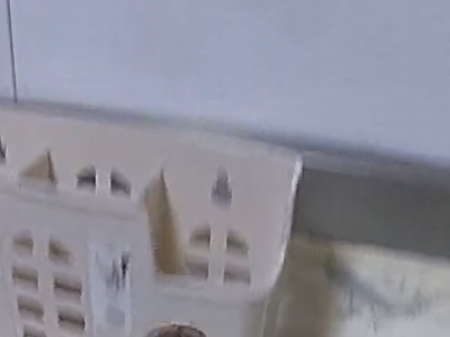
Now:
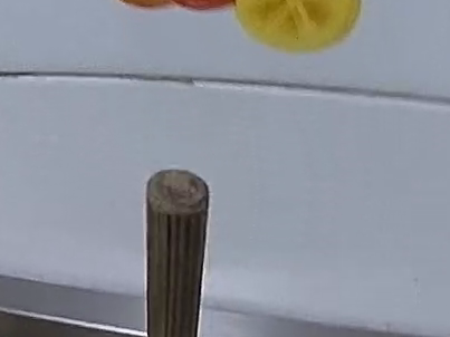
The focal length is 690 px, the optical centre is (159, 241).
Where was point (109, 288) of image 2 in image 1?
[147, 112]
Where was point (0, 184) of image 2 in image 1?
[64, 26]
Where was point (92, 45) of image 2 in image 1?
out of view
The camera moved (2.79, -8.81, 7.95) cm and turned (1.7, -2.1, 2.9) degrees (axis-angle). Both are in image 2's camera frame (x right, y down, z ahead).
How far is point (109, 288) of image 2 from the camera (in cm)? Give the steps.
In image 1: (147, 112)
Lens distortion: small
With the camera's turn undone = (147, 112) rotated by (-1.7, 2.1, -2.9) degrees = (166, 133)
Disparity in y = 133 - 288 = -155 px
Pixels from centre = 133 - 241 = -108 px
Depth = (focal length × move down - pixels from centre × move ahead) / disparity = (690 × (-8.81) - (-108) × 7.95) / (-155) = (-6078.9 - (-858.6)) / (-155) = -5220.3 / (-155) = 33.7 cm
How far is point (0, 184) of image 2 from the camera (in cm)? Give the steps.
In image 1: (64, 26)
Lens distortion: too large to triangulate
Depth by eye ≈ 32.7 cm
